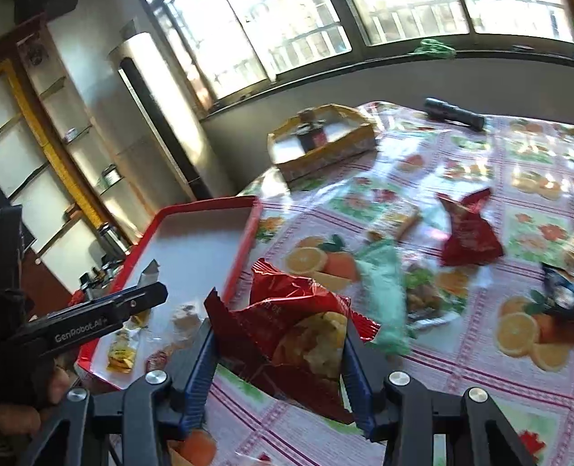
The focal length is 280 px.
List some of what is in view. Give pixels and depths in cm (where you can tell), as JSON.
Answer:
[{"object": "yellow-rimmed box", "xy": [324, 157], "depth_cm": 44.1}, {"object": "red crisp packet", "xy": [292, 333], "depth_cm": 10.0}, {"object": "black torch", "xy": [453, 114], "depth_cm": 49.2}, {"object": "dark blue packet", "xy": [566, 294]}, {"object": "tray", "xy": [242, 238]}, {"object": "mint green bar", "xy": [383, 297], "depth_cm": 23.1}]

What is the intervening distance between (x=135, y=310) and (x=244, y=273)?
159 mm

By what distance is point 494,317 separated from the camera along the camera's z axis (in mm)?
188

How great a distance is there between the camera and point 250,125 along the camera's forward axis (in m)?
1.802

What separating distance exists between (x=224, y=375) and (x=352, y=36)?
1.558m

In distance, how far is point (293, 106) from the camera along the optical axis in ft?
4.992

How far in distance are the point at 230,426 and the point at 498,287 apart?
0.281m

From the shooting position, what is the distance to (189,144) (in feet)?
6.024

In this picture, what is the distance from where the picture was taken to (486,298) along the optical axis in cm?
20.5

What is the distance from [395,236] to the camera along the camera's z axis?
30.2 cm

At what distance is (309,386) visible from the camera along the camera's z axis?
0.093 metres

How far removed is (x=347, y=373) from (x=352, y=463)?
0.439 ft

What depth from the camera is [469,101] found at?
929mm

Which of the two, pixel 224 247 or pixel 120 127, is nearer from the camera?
pixel 224 247

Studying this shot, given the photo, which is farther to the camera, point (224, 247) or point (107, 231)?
point (107, 231)

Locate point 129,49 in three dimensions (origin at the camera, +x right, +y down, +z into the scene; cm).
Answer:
(-102.7, -126.8, 134.9)

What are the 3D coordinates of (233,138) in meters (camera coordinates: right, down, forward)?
(-0.387, -0.701, 1.960)

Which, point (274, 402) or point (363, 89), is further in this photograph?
point (363, 89)
